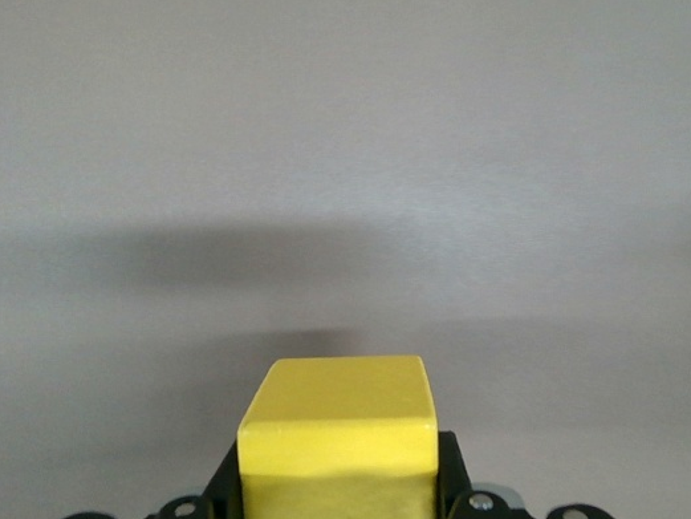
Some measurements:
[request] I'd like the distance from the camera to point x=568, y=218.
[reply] 24.1 centimetres
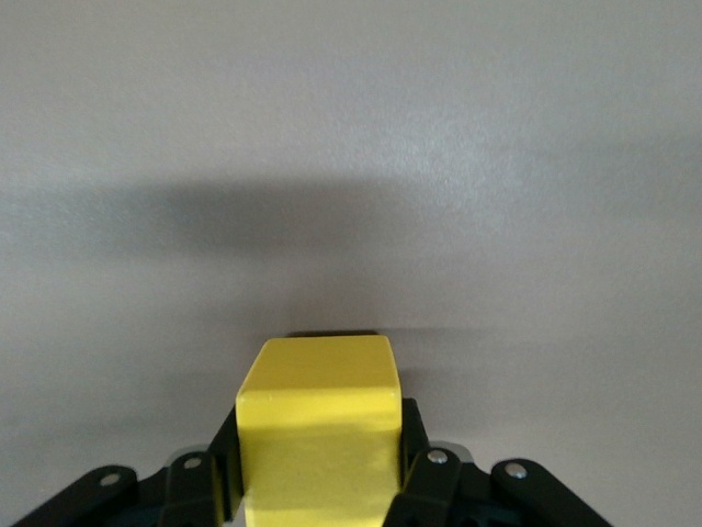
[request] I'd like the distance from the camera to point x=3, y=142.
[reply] 16.2 centimetres
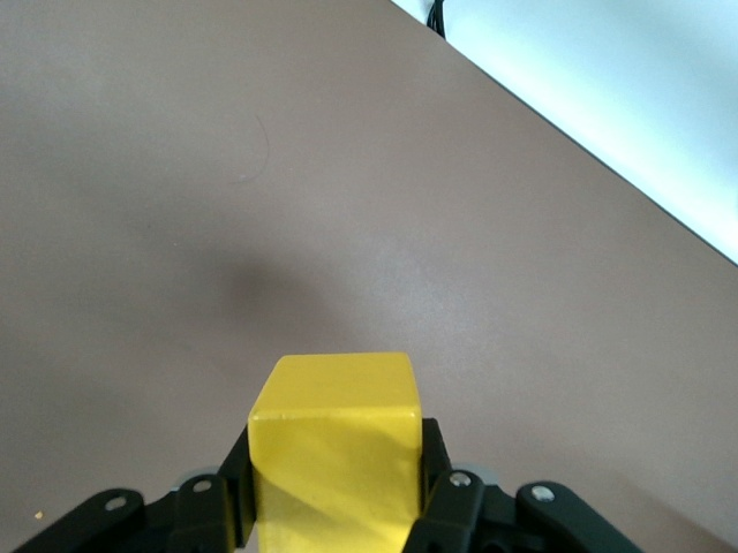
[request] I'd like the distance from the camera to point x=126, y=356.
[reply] 33.6 centimetres
